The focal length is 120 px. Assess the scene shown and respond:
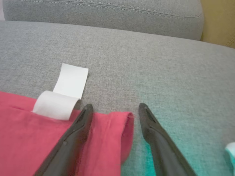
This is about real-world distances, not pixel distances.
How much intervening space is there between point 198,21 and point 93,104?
1.202 feet

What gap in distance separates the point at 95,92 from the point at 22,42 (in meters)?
0.114

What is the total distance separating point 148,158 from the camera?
83 millimetres

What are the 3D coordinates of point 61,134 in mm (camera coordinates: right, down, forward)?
(-40, 33, 82)

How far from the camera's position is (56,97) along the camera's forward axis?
9.1 cm

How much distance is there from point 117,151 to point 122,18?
0.991ft

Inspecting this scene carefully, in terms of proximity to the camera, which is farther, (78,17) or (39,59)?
(78,17)

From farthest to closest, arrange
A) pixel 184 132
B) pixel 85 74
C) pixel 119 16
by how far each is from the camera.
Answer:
pixel 119 16, pixel 85 74, pixel 184 132

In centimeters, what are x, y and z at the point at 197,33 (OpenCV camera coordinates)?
(21.2, -14.4, 33.2)

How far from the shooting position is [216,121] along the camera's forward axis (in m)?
0.109

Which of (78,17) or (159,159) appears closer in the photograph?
(159,159)

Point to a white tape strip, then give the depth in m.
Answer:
(65, 95), 0.099 m

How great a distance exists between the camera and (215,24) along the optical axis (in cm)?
32.6

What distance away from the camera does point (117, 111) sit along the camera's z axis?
3.96 inches

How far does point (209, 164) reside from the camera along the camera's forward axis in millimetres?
87

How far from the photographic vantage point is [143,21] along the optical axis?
0.982 feet

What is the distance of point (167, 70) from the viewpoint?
0.141 metres

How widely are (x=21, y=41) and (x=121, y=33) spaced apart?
134 mm
